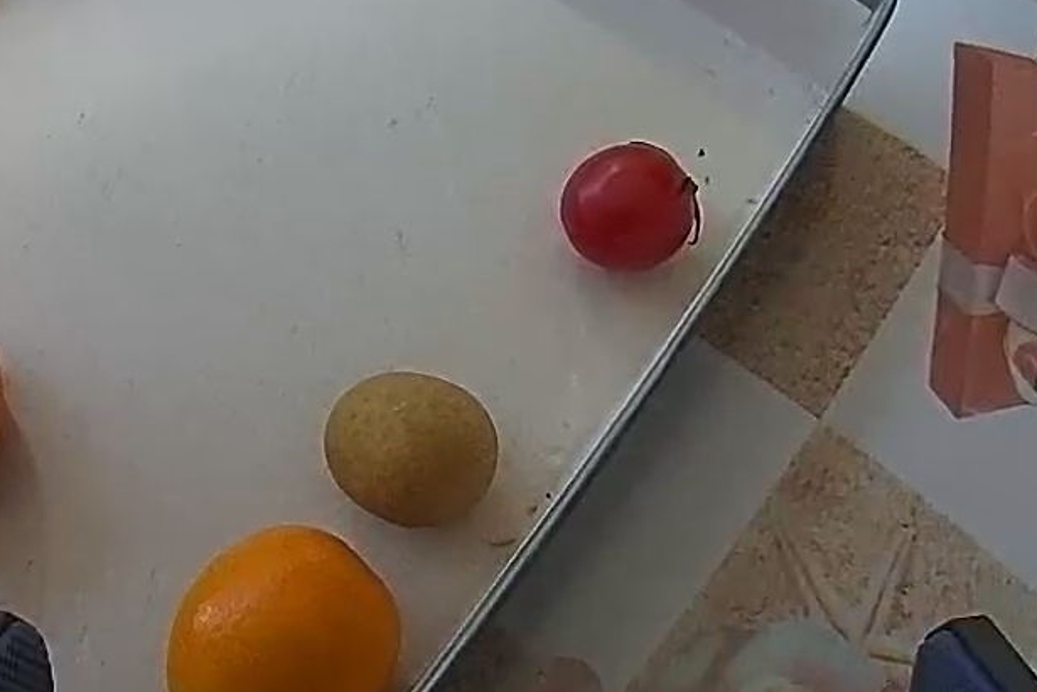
Prompt: To pick up the yellow-brown round fruit at (413, 451), how wide is it across? Report lengths in centimetres. Leave out the unit.
Response: 2.8

Prompt: Which has more distance from the camera: the yellow-brown round fruit at (413, 451) or the shallow white tray?
Response: shallow white tray

Prompt: Distance, the yellow-brown round fruit at (413, 451) to the shallow white tray at (235, 124)? Report lengths in centimetres. Leave out the unit.
Response: 8.4

